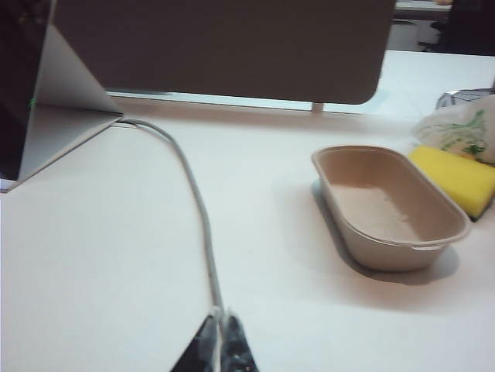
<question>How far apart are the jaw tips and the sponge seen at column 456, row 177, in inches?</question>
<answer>16.2 in</answer>
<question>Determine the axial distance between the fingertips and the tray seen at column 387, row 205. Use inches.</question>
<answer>11.3 in</answer>
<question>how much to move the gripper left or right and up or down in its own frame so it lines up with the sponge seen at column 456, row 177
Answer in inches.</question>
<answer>10.2 in right and 3.2 in down</answer>
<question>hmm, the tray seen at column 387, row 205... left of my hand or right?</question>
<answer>right</answer>
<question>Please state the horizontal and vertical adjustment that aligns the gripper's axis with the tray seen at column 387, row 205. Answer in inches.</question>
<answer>6.7 in right and 4.3 in down</answer>
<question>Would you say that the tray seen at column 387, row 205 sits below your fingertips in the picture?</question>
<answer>no</answer>
